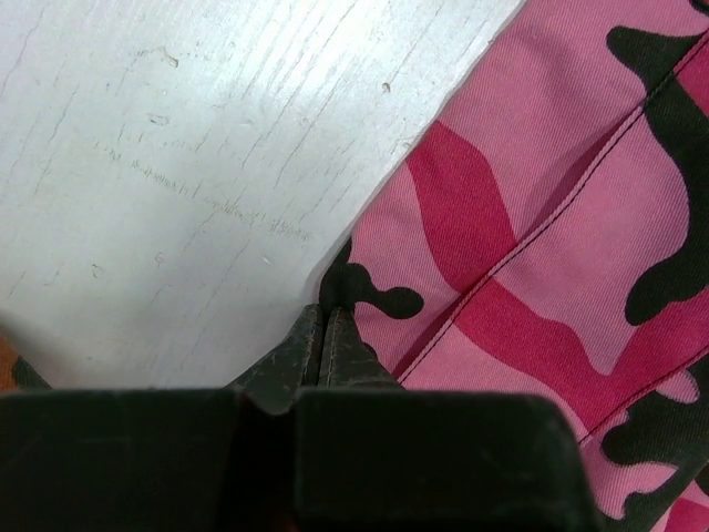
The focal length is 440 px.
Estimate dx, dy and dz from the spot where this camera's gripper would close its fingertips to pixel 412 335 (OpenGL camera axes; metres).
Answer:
(0.029, -0.006, -0.003)

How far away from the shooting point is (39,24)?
0.115m

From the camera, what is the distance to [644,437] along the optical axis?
154 millimetres

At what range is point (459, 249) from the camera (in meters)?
0.147

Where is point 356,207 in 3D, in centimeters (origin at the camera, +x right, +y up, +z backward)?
(0.3, 2.0, -14.2)

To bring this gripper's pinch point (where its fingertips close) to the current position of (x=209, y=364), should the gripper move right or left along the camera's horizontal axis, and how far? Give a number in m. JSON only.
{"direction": "left", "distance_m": 0.042}

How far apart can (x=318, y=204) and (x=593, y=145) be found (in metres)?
0.092

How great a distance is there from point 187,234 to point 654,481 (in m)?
0.181

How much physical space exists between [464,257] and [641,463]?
9.9cm

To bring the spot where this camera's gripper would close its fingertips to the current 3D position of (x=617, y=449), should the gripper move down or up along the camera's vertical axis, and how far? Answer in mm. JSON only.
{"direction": "down", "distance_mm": 49}

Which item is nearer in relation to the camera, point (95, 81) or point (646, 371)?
point (95, 81)

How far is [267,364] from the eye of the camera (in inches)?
3.71

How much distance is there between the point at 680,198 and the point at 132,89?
17.4cm

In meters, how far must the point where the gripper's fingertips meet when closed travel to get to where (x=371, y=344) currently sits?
0.017

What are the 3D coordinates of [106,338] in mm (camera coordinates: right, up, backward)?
(-78, -22, -141)

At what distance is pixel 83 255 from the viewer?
0.133 m

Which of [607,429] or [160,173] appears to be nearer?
[160,173]

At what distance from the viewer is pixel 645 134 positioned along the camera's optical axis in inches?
5.50

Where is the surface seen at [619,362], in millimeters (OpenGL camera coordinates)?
(98, -33, -155)

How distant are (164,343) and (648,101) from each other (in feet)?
0.575

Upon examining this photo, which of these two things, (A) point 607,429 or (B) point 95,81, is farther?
(A) point 607,429

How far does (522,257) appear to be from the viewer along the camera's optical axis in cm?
14.8

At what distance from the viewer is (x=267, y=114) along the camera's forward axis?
5.11 inches

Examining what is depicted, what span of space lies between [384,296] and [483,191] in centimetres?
4.8

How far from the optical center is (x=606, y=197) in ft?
0.472
